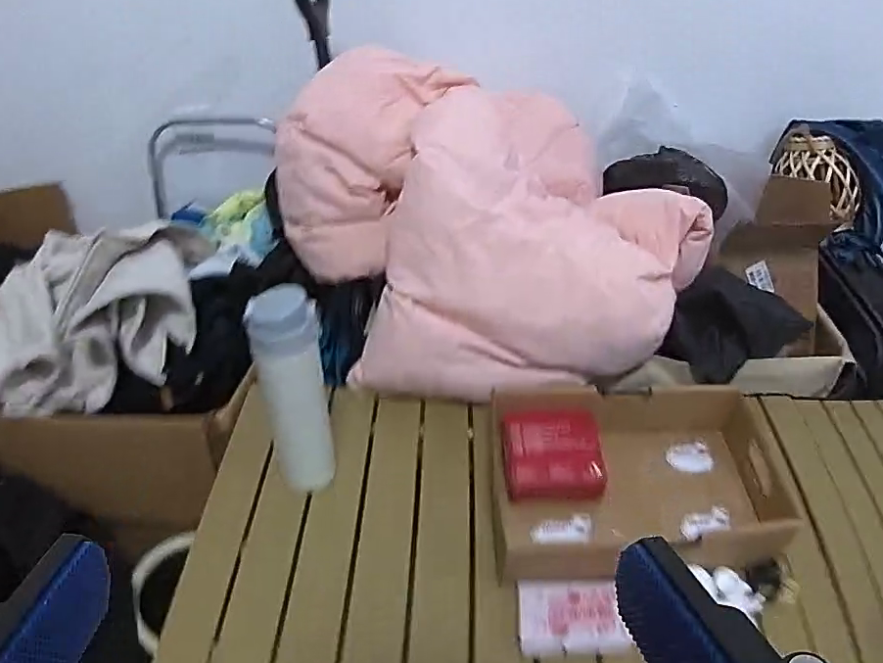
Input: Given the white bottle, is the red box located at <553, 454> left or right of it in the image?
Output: right
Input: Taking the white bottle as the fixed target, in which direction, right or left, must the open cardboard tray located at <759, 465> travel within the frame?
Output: left
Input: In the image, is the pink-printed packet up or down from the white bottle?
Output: down
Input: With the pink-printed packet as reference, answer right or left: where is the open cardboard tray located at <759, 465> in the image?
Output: right
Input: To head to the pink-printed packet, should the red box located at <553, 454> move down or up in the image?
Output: down
